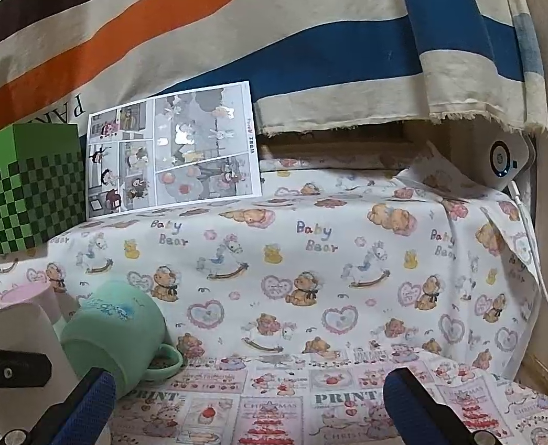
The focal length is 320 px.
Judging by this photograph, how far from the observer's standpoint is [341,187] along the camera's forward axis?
0.378 m

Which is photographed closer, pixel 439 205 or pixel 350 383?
pixel 350 383

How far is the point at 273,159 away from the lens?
393 mm

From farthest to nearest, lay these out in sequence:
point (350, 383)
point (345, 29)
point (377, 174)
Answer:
point (377, 174)
point (345, 29)
point (350, 383)

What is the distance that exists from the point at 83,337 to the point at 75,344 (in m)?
0.011

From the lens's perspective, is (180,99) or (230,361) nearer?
(230,361)

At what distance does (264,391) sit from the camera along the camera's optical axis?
25.2 cm

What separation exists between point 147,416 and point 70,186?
283 mm

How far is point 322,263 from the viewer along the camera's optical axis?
0.285 meters

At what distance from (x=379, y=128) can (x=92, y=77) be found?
16.09 inches

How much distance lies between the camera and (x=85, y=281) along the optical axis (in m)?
0.289

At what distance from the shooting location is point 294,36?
303 millimetres

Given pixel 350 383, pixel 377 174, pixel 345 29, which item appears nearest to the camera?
pixel 350 383

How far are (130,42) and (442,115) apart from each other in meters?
0.384

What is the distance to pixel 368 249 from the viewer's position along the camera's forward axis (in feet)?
0.929

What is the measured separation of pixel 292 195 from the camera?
367mm

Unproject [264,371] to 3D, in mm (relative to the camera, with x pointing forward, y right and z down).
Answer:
(283, -8, 141)

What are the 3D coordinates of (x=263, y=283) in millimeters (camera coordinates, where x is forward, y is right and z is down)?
(294, -10, 56)

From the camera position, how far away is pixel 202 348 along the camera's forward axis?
308 millimetres

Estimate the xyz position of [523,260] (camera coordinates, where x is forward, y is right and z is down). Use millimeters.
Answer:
(255, 256, 25)

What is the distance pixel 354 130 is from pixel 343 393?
322 millimetres

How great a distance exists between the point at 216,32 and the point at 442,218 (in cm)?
34.5

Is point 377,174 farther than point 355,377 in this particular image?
Yes
